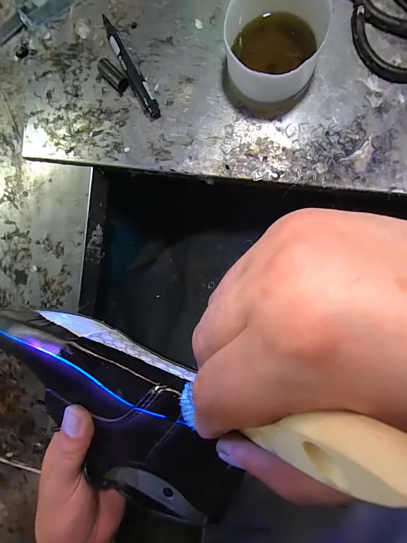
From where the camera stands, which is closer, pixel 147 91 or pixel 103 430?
pixel 103 430

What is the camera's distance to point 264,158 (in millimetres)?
308

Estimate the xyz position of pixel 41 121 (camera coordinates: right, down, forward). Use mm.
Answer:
(-203, -188, 344)

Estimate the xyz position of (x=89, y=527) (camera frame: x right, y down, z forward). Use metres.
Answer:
(-0.085, 0.192, 0.205)

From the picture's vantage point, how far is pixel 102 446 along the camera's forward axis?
204 mm

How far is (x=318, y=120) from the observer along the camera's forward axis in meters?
0.297

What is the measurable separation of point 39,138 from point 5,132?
0.186 ft

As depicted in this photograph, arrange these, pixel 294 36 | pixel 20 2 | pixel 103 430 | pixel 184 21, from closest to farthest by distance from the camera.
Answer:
pixel 103 430 → pixel 294 36 → pixel 184 21 → pixel 20 2

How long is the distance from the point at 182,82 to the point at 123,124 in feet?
0.272

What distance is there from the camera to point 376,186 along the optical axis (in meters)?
0.293

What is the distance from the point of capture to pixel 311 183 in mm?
303

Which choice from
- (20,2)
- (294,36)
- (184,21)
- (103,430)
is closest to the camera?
(103,430)

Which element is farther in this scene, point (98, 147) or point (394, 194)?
point (98, 147)

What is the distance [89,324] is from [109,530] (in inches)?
6.48

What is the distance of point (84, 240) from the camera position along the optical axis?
0.356 m

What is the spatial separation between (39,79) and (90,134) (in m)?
0.098

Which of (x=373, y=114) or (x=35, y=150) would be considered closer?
(x=373, y=114)

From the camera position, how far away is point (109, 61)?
0.319 metres

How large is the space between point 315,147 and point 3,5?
432mm

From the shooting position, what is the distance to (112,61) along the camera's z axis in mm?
321

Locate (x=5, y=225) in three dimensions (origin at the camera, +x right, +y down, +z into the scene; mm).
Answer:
(-268, -62, 370)

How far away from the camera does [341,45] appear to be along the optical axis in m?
0.288

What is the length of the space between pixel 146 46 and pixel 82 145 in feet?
0.448
